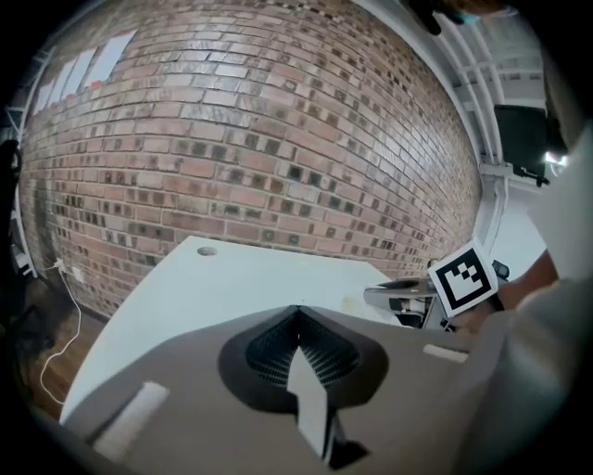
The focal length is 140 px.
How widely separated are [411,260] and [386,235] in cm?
45.0

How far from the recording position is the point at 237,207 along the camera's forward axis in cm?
44.7

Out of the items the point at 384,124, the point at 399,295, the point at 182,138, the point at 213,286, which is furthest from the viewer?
the point at 384,124

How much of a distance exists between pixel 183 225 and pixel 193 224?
3.6 cm

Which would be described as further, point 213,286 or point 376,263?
point 376,263

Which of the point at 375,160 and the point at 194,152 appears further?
the point at 375,160

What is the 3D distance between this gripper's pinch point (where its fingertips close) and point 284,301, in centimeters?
19.1

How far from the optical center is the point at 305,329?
0.093 metres

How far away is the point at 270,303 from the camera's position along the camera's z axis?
260mm

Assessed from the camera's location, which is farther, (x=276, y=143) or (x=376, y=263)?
(x=376, y=263)

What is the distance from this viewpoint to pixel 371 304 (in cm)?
21.6

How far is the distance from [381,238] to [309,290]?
0.560m

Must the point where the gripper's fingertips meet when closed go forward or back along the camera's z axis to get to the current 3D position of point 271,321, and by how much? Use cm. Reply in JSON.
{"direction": "back", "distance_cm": 2.9}

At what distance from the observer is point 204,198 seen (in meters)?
0.404

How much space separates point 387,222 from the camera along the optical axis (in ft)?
2.159

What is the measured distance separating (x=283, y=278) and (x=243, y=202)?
282 millimetres

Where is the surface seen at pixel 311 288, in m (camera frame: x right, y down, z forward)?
(0.042, 0.134, 0.346)

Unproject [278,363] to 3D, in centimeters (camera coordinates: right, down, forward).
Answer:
(-1.2, 8.7, 7.6)

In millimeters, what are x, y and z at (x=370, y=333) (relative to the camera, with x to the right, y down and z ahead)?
(41, 53, 62)

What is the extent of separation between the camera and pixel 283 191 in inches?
18.58

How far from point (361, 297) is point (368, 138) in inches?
24.12

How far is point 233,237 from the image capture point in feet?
1.561

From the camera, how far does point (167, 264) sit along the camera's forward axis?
25.1 cm

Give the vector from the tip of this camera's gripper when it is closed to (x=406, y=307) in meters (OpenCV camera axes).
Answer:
(0.149, 0.047, 0.045)

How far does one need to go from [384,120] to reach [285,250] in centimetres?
74.6

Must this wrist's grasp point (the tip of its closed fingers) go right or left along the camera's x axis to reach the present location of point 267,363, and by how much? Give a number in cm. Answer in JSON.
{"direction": "left", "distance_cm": 2.5}

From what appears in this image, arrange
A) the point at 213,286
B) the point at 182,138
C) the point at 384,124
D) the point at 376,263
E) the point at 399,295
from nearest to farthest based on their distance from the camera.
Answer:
the point at 399,295 → the point at 213,286 → the point at 182,138 → the point at 384,124 → the point at 376,263
